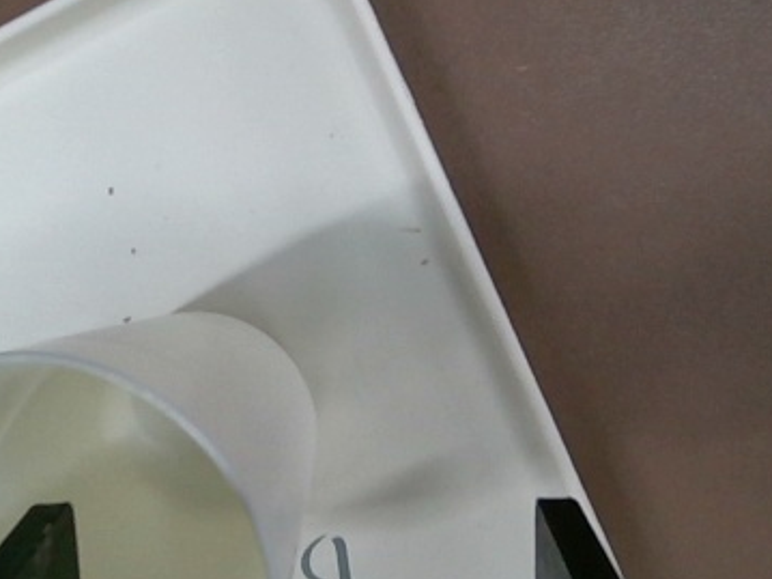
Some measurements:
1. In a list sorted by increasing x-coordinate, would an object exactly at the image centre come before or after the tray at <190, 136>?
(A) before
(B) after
B
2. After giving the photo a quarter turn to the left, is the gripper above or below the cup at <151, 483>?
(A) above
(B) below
A
